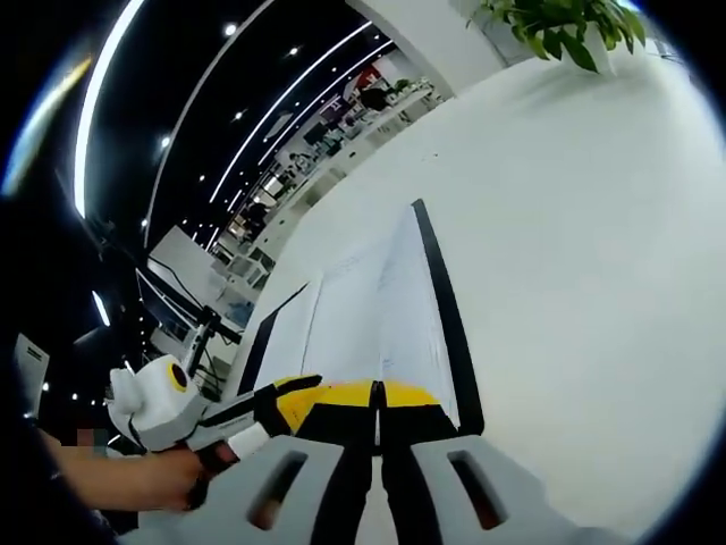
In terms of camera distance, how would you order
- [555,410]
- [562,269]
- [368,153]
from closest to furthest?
[555,410], [562,269], [368,153]

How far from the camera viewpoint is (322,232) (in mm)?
652

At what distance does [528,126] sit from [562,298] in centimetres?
30.8

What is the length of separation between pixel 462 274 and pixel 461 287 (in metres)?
0.015

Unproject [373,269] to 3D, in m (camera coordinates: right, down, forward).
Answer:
(0.002, -0.010, 0.302)

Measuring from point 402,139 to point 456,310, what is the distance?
0.777 m

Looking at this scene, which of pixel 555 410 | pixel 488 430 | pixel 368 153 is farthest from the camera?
pixel 368 153

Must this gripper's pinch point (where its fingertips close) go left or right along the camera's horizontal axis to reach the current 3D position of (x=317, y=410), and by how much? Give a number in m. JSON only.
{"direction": "left", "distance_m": 0.025}

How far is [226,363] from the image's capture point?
1.597 m

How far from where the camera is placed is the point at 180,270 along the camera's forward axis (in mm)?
3326

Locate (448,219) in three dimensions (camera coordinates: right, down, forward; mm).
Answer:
(90, -68, 269)

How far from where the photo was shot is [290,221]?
255.5 centimetres

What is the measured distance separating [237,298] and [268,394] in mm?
4158

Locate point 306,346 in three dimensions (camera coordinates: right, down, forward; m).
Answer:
(-0.088, 0.093, 0.304)

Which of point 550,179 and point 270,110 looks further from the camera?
point 270,110

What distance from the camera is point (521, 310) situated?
0.143 m

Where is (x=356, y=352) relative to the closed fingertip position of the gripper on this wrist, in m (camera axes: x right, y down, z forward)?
(-0.019, 0.011, 0.099)

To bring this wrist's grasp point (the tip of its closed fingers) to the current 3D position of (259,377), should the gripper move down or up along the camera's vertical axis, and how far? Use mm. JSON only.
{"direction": "down", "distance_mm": 123}

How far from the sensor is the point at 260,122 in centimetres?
396.0

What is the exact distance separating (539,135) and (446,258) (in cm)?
23.8

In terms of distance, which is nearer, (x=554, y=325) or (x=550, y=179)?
(x=554, y=325)

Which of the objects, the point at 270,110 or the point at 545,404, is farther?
the point at 270,110

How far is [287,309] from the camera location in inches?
18.61

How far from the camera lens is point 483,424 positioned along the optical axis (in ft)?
0.376

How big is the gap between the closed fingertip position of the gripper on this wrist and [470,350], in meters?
0.073

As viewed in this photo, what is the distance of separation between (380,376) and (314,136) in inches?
232.28

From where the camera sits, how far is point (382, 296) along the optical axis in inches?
9.91
